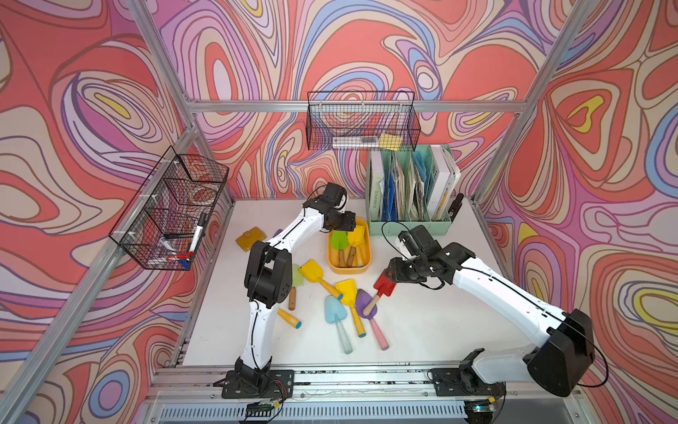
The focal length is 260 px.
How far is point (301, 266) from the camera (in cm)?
99.4
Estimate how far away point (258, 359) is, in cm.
63.0
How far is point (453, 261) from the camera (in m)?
0.551
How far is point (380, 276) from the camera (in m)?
0.960
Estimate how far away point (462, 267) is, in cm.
53.0
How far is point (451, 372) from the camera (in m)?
0.767
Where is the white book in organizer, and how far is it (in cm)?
(445, 184), 98.5 cm
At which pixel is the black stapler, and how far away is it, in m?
(456, 204), 1.171 m
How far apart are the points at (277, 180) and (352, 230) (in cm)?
50.2
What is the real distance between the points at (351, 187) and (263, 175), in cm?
40.5
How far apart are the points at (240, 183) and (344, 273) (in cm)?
64.8
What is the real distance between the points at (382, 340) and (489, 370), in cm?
30.0
